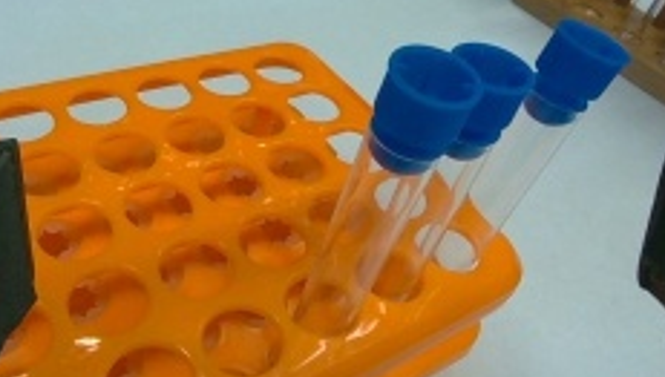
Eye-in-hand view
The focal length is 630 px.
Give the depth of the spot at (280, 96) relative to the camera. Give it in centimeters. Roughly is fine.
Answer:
Roughly 21 cm
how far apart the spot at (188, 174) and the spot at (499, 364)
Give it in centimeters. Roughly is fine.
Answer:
Roughly 12 cm
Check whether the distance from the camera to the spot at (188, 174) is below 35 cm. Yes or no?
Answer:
Yes
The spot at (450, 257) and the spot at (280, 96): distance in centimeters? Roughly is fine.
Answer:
Roughly 8 cm
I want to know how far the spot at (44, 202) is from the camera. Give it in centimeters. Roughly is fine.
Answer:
Roughly 16 cm
